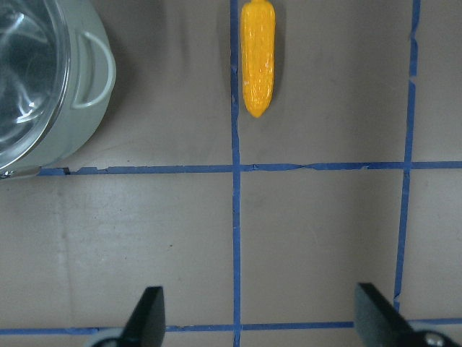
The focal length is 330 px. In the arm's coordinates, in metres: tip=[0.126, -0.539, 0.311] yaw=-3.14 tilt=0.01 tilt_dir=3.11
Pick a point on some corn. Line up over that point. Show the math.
Corn: pixel (257, 16)
Going straight down, the gripper lands at: (240, 194)
Gap right in the image: about 0.020 m
Gap up in the image: about 0.222 m
Image right, in the arm's axes = (cos(yaw), sin(yaw)) = (cos(-3.14), sin(-3.14)) = (-1.000, -0.002)
Image up, in the arm's axes = (-sin(yaw), cos(yaw)) = (0.002, -1.000)
Move = gap right * image right + gap up * image up = 0.020 * (-1.000, -0.002) + 0.222 * (0.002, -1.000) = (-0.020, -0.222) m
Target = tip + move = (0.126, -0.539) + (-0.020, -0.222) = (0.106, -0.761) m
Distance to move = sqrt((-0.020)^2 + (-0.222)^2) = 0.223 m
Lined up to begin with (within 0.02 m)? 0.223 >= 0.02, so no
